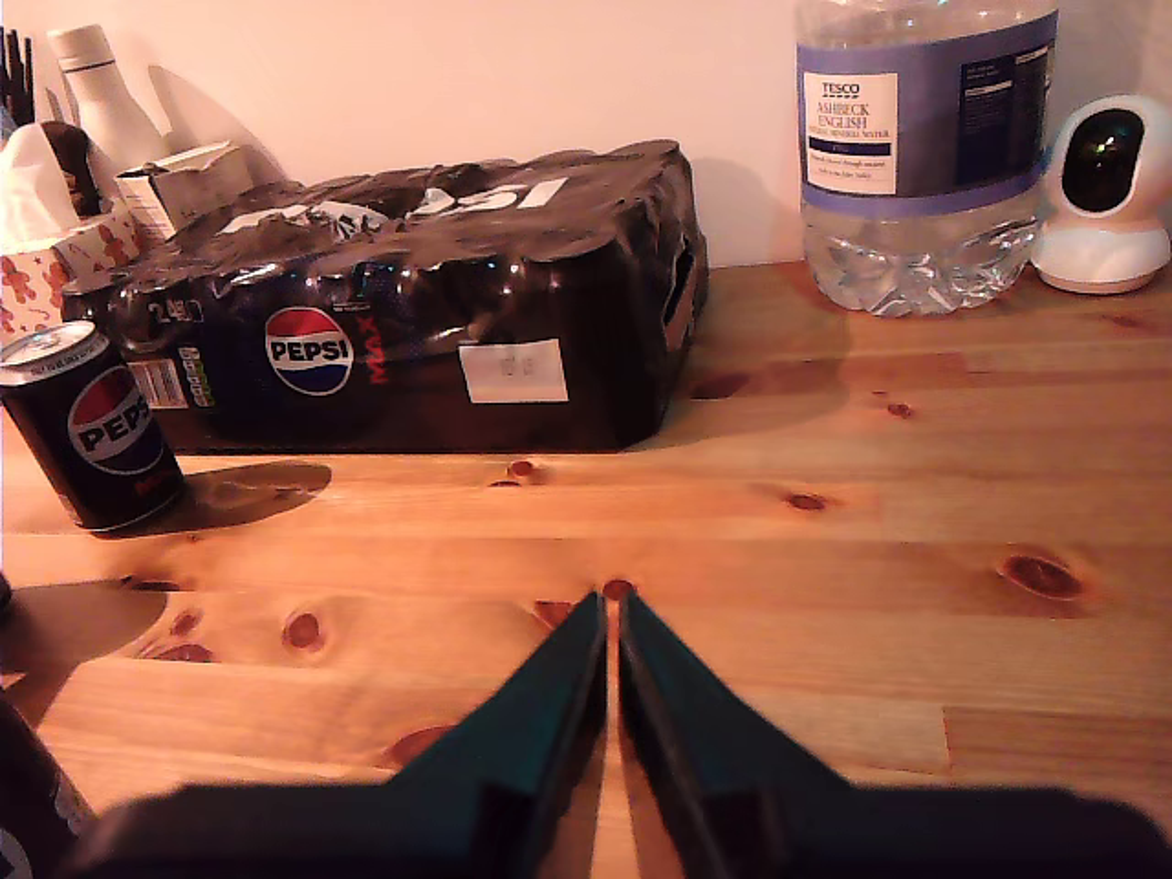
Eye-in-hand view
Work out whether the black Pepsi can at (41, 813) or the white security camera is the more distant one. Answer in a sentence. The white security camera sits farther back.
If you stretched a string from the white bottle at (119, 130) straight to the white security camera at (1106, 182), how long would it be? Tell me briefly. About 75.3 cm, straight-line.
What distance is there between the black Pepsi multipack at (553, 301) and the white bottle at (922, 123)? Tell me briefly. About 24.4 cm, straight-line.
